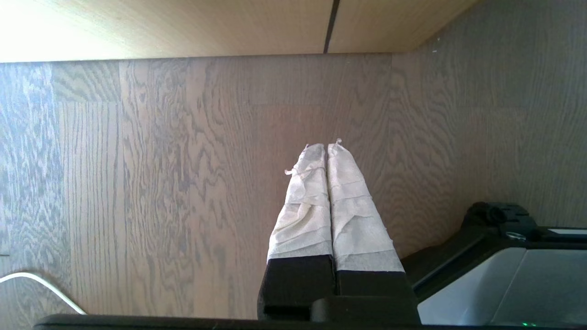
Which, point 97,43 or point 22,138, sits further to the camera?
point 22,138

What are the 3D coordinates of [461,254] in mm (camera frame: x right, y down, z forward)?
(214, 108, 378)

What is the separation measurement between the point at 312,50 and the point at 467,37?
0.30m

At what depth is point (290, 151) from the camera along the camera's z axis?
602 mm

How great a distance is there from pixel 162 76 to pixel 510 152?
706 mm

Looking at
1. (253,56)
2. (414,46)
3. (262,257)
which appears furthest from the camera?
(262,257)

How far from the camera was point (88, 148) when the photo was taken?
616 mm

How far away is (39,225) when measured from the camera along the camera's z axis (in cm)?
65.7

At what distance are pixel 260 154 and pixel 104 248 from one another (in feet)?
1.34

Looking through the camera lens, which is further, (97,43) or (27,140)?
(27,140)

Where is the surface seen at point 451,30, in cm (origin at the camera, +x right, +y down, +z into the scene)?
(29.9, -26.5, 56.0)

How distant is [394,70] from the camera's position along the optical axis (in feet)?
1.88

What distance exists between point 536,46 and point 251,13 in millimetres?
550

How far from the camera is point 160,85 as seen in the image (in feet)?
1.94

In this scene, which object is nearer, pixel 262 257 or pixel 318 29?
pixel 318 29

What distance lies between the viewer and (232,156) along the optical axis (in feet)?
1.99

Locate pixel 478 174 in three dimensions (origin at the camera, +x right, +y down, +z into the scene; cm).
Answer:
(37.0, 0.9, 59.5)

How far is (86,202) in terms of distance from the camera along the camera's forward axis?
2.095 feet

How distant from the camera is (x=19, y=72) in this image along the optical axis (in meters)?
0.60

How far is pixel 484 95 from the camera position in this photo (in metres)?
0.57

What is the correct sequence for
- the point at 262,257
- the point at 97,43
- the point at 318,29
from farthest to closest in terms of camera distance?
1. the point at 262,257
2. the point at 97,43
3. the point at 318,29

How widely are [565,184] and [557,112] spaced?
14.6 centimetres

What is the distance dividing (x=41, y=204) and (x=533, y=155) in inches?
40.71
